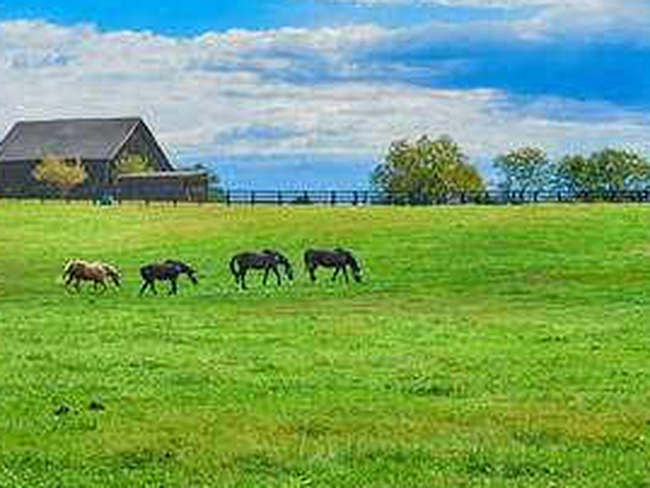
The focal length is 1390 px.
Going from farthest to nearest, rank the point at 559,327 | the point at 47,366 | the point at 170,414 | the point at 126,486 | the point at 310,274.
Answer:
the point at 310,274, the point at 559,327, the point at 47,366, the point at 170,414, the point at 126,486

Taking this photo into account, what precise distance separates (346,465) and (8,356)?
1321cm

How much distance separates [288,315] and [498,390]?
60.9 feet

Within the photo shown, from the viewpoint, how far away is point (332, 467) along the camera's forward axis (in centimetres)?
1451

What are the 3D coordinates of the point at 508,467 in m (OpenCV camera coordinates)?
(1.93, 2.34, 14.59)

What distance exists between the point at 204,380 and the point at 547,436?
7.42 meters

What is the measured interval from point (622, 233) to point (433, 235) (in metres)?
9.59

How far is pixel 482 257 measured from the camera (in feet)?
200

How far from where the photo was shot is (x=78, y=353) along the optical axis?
26.8 m

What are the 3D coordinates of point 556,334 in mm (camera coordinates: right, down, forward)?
(5310, 2073, 31800)

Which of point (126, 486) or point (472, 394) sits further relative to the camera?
point (472, 394)

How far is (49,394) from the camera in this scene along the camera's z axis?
802 inches

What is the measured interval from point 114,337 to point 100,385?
32.3 ft

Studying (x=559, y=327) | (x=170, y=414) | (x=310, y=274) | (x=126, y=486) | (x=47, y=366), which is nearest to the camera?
(x=126, y=486)

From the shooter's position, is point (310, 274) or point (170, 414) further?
point (310, 274)

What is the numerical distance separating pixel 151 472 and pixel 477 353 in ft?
45.8

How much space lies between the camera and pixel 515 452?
1529 cm

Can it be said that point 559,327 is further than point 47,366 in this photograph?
Yes

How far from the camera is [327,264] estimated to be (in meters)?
57.0

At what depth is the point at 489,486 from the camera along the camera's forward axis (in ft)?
44.4

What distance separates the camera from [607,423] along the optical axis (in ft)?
57.4

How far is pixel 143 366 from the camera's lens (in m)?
24.6

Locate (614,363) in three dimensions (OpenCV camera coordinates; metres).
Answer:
(5.36, 2.21, 25.69)
